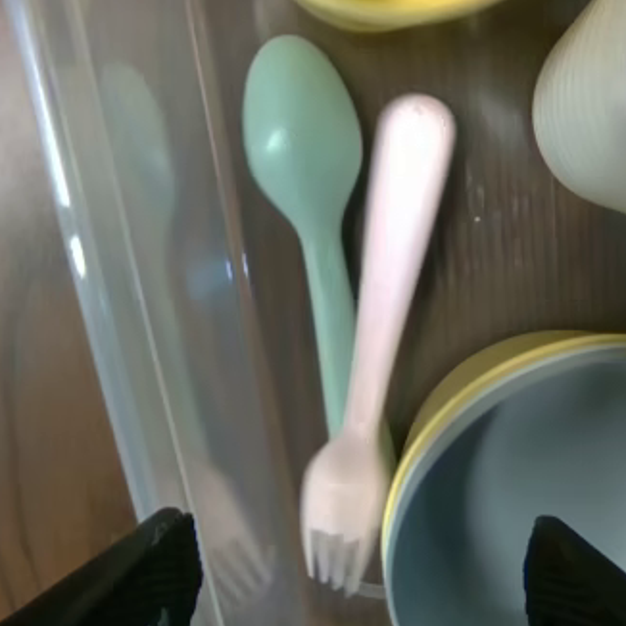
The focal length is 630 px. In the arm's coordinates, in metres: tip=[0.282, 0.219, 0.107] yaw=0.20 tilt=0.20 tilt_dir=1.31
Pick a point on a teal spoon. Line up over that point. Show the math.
Teal spoon: pixel (302, 120)
Spot straight below the gripper: (323, 360)
Gap right in the image ~ -0.006 m
Gap up in the image ~ 0.074 m
Image right, in the arm's axes = (cos(yaw), sin(yaw)) = (cos(0.20), sin(0.20)) = (0.980, 0.199)
Image up, in the arm's axes = (-sin(yaw), cos(yaw)) = (-0.199, 0.980)
Move = gap right * image right + gap up * image up = -0.006 * (0.980, 0.199) + 0.074 * (-0.199, 0.980) = (-0.021, 0.071) m
New position = tip + move = (0.282, 0.219) + (-0.021, 0.071) = (0.261, 0.290) m
Length of the move = sqrt((-0.021)**2 + 0.071**2) = 0.074 m
Lined up before the move (within 0.02 m)? 0.074 >= 0.02, so no
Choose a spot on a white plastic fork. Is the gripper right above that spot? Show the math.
White plastic fork: pixel (348, 473)
Spot straight below the gripper: (323, 360)
Gap right in the image ~ 0.008 m
Gap up in the image ~ -0.037 m
Image right, in the arm's axes = (cos(yaw), sin(yaw)) = (cos(0.20), sin(0.20)) = (0.980, 0.199)
Image up, in the arm's axes = (-sin(yaw), cos(yaw)) = (-0.199, 0.980)
Move = gap right * image right + gap up * image up = 0.008 * (0.980, 0.199) + (-0.037) * (-0.199, 0.980) = (0.015, -0.035) m
New position = tip + move = (0.282, 0.219) + (0.015, -0.035) = (0.297, 0.184) m
Length of the move = sqrt(0.015**2 + (-0.035)**2) = 0.038 m
Lined up (within 0.02 m)? 0.038 >= 0.02, so no
